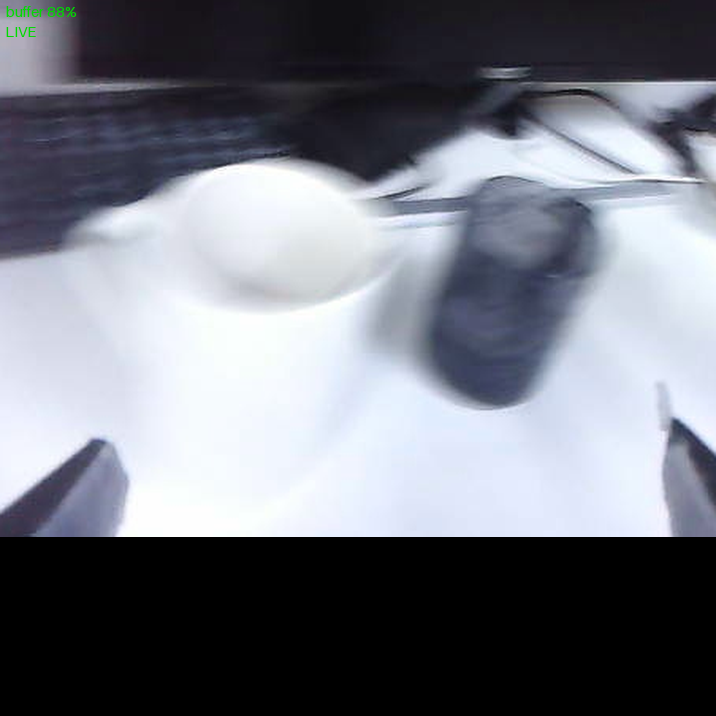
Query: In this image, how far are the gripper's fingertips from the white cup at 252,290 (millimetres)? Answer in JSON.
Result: {"result_mm": 238}
